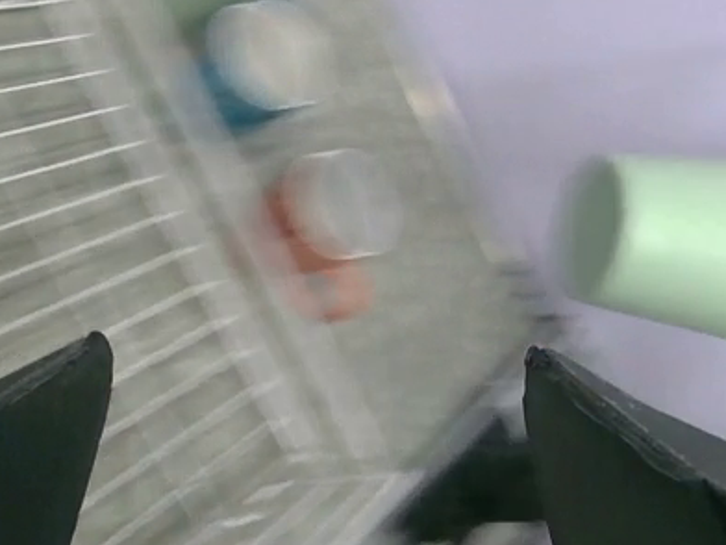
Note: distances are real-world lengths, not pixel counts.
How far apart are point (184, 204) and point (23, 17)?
0.168 metres

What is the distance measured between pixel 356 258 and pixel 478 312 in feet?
0.802

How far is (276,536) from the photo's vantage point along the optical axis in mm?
520

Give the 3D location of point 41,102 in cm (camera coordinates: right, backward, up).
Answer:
(-21.7, -48.3, 11.5)

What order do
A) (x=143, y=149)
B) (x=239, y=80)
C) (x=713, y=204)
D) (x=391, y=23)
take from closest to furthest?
(x=713, y=204)
(x=239, y=80)
(x=143, y=149)
(x=391, y=23)

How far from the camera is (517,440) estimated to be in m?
0.725

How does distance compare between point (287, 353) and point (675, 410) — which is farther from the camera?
point (675, 410)

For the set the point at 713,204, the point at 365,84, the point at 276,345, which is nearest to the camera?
the point at 713,204

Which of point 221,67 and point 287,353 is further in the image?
point 287,353

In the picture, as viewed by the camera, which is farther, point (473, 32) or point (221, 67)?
point (473, 32)

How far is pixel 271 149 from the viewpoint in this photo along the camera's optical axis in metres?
0.617

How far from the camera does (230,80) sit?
495 millimetres

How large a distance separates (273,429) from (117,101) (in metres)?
0.268

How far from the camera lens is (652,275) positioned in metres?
0.274

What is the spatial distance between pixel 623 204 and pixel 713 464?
196 mm

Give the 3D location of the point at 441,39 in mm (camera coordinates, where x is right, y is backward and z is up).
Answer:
(91, -846, 271)

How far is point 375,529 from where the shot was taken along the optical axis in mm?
585

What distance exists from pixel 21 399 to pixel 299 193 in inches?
17.16

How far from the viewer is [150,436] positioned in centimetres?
47.5

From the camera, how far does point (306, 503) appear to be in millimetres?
546

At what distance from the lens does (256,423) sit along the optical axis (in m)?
0.534

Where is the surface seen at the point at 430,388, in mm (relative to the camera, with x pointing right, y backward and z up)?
(62, -675, -107)

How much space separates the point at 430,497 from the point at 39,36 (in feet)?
1.556
